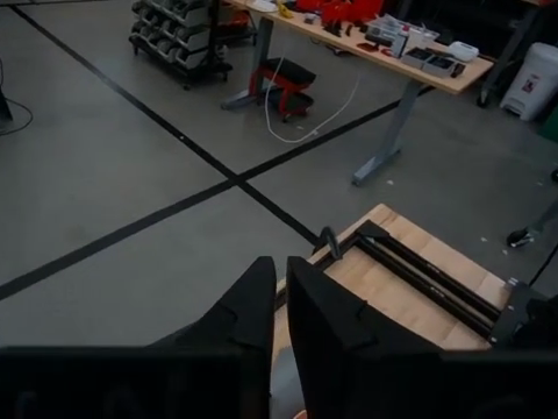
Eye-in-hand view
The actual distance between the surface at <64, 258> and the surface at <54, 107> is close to 1.51 meters.
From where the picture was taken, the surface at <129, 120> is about 2.73 meters away.
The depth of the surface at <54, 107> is 2.66 meters.
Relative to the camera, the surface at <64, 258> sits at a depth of 1.71 meters.
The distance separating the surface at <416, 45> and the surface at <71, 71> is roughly 2.75 meters.
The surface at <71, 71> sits 3.12 meters from the camera.
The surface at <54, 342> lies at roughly 1.42 meters from the camera.
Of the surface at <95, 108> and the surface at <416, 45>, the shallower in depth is the surface at <416, 45>.
